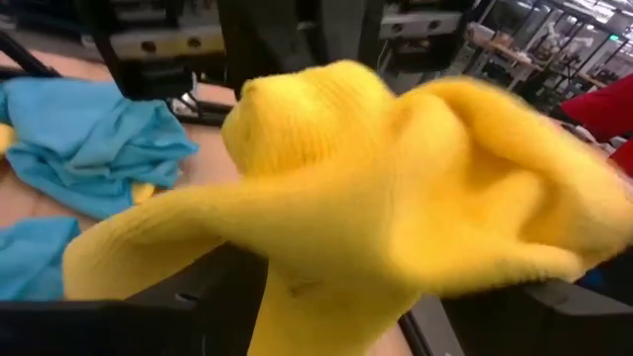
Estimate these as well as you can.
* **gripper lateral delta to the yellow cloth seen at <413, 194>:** 0.011 metres to the right
